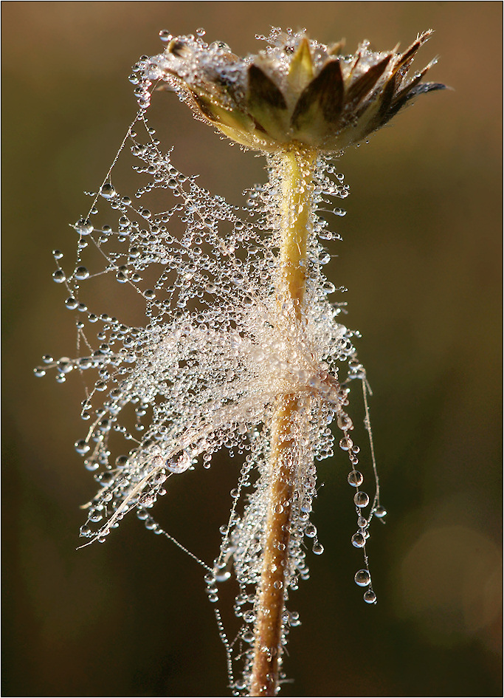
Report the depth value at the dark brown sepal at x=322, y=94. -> ~4.1 cm.
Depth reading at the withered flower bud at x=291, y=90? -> ~4.1 cm.
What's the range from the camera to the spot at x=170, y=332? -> ~4.8 cm.
